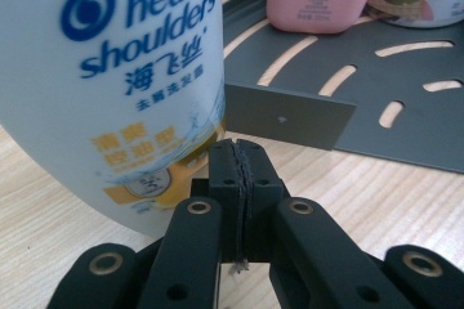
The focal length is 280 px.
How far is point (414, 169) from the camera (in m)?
0.154
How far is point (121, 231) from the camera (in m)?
0.149
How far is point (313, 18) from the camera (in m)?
0.202
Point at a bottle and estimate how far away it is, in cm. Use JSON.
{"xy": [311, 16], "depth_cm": 20.0}
